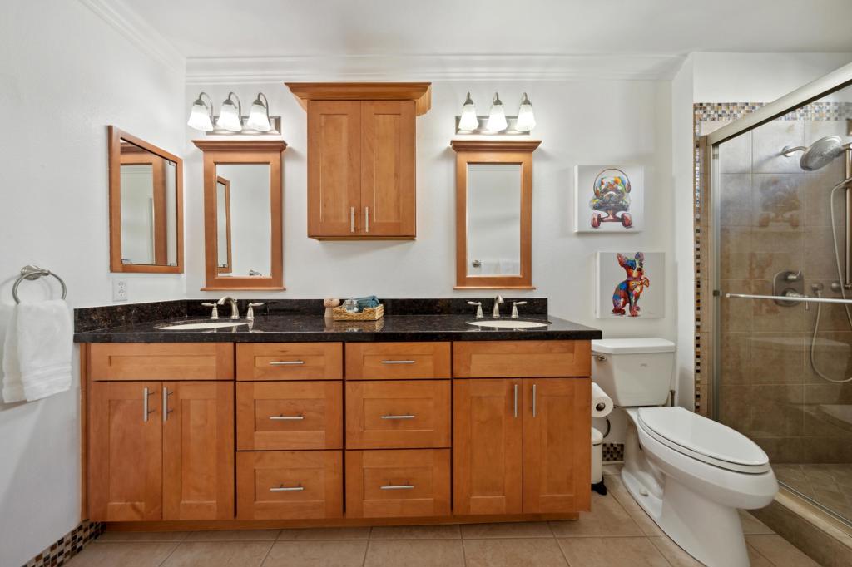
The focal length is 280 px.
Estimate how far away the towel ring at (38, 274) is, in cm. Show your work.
Opposite edges: (11, 288), (66, 288)
Physical size ≈ 21.2 cm
Apparent size = 66 - 11 = 55 px
Distance = focal length · physical size / apparent size = 280 · 21.2 / 55 = 107.9 cm
